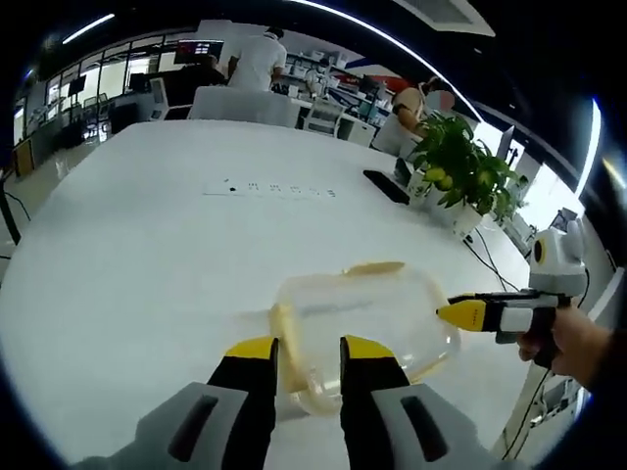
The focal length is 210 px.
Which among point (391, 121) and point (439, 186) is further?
point (391, 121)

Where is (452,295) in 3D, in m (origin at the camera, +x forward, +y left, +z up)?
(0.316, -0.268, -0.100)

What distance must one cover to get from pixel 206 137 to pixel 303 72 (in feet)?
17.269

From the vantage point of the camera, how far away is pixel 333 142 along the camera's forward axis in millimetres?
844

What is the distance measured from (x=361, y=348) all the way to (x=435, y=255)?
401 mm

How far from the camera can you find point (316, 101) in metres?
2.410

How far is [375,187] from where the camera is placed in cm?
56.7

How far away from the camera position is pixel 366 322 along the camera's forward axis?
0.724 feet

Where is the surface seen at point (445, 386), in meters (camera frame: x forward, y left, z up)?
(0.178, -0.177, -0.188)

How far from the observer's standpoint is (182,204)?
11.03 inches

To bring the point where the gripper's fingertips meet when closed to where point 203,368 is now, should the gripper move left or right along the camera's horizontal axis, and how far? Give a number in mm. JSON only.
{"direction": "left", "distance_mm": 91}

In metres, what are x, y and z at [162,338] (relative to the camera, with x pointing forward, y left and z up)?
(0.142, 0.139, -0.090)

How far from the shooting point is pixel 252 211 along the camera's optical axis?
1.032 feet

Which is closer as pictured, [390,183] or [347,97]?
[390,183]

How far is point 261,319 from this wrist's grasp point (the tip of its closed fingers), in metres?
0.090

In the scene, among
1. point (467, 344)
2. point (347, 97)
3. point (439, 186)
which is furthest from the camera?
point (347, 97)

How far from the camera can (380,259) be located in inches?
12.81

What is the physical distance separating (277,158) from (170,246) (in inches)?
14.94

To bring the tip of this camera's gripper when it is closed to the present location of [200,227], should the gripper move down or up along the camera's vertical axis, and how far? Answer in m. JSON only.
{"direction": "up", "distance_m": 0.071}

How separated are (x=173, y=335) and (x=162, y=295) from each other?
0.048 meters

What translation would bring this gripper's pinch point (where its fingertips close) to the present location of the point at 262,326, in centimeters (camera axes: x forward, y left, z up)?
(6.6, 4.5, -3.3)

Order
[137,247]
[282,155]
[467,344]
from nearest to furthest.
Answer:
[137,247] → [467,344] → [282,155]

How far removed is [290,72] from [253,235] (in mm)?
5618

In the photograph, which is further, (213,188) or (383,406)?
(213,188)

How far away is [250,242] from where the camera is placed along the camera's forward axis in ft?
0.881

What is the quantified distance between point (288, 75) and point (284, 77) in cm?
11.2

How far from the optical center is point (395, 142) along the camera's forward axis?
1.204 m
